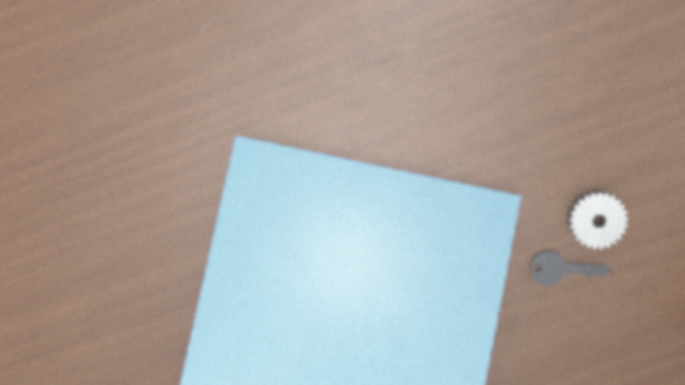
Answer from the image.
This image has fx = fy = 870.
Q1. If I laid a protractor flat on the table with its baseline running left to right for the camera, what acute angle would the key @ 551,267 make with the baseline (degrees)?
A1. 6°.

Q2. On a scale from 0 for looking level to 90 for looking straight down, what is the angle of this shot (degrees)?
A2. 79°.

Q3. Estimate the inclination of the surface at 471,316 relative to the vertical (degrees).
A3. 73°.

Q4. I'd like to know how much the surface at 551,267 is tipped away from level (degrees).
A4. 0°.

